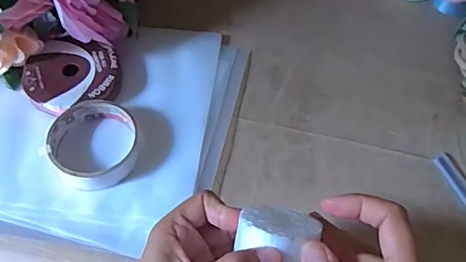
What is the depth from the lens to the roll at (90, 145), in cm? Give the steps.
Edges: (42, 146), (143, 146)
True span parallel to the image plane ≈ 9.3 cm
Span in the image = 143 − 42 = 101 px
Focal length ≈ 480 px
Distance from the camera = focal length × true span ÷ span in the image = 480 × 9.3 ÷ 101 = 44.2 cm
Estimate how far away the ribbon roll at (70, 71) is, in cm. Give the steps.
Edges: (21, 76), (121, 76)
True span parallel to the image plane ≈ 10.1 cm
Span in the image = 121 − 21 = 100 px
Distance from the camera = focal length × true span ÷ span in the image = 480 × 10.1 ÷ 100 = 48.5 cm
